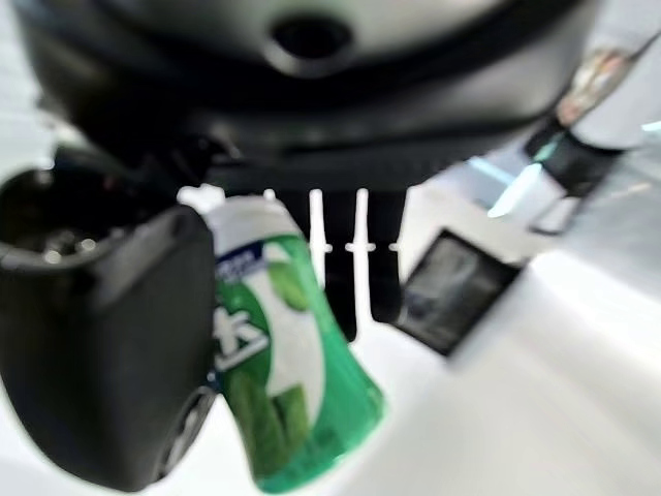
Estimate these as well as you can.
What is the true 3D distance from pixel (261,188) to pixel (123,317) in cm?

4.4 centimetres

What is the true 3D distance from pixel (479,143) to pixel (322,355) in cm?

6.1 centimetres

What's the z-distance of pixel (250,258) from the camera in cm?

8.2 centimetres

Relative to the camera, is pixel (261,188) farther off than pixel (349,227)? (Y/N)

N

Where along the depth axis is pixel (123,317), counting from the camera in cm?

5.2 centimetres

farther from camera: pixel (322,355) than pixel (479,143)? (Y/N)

Y

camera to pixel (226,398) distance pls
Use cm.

8.2 centimetres

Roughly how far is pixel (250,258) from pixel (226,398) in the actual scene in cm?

3.7 centimetres

